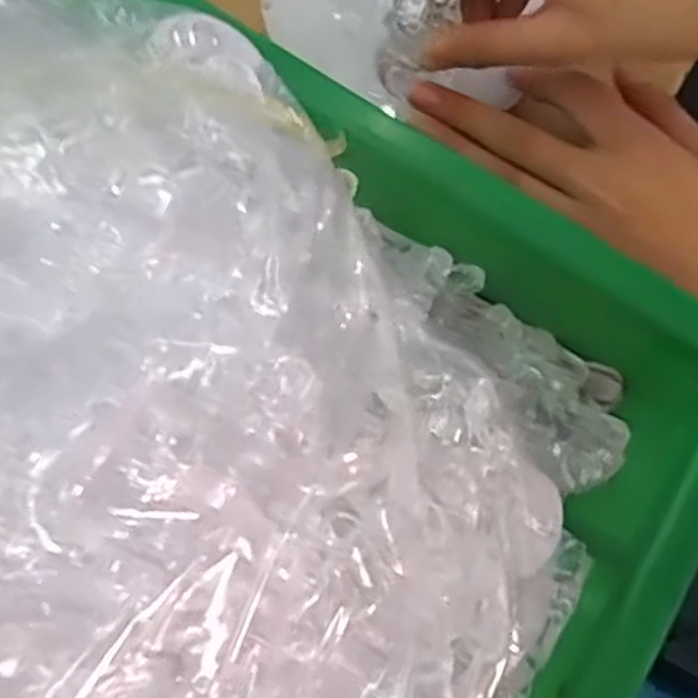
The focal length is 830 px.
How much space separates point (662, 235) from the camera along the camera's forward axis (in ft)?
1.042

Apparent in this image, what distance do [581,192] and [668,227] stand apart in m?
0.034

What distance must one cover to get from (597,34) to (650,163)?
67 mm

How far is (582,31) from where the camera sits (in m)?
0.267

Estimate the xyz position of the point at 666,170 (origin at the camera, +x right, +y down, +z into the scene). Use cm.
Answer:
(12.1, -6.9, 31.6)

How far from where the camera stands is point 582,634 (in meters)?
0.260

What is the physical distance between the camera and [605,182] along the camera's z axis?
12.46 inches

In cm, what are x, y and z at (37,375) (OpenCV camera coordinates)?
(-6.6, 0.5, 17.6)

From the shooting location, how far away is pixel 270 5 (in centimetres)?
34.1

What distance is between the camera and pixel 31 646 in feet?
0.552

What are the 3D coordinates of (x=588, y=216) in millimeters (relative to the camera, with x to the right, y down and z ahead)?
(93, -53, 325)

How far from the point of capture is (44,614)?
0.170m

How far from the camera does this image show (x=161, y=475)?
181mm

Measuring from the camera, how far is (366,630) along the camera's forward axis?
0.641 ft

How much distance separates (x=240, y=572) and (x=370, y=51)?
23.7 centimetres

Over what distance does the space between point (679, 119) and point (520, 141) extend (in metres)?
0.066
